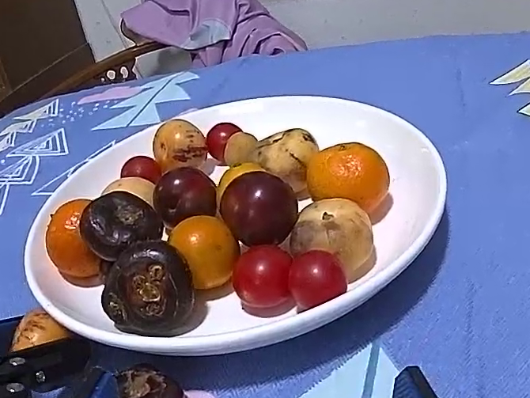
Operator: Once the photo is flipped left to right, which side of the frame holds the white plate @ x=410, y=201, left or right?
Robot: Left
Operator: Where should a robot be, left or right of the white plate @ x=410, y=201, to push it away from the side edge of the picture it's nearest?
Robot: Right
